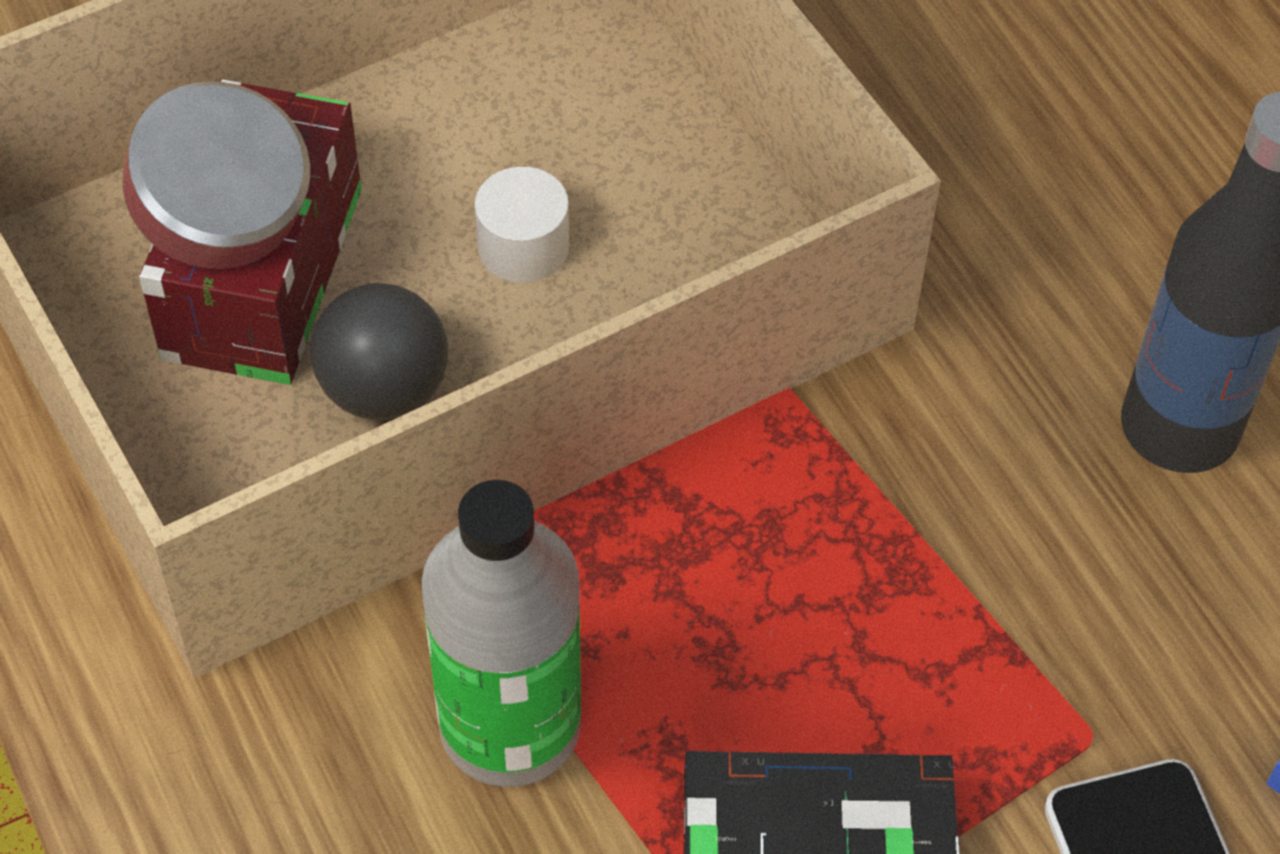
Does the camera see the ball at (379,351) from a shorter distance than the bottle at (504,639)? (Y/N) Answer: N.
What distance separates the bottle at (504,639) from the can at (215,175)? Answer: 0.29 meters.
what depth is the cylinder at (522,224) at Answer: 1.24 meters.
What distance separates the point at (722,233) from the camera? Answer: 1.29 meters.
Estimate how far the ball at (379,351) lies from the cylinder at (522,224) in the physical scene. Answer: 0.12 meters.
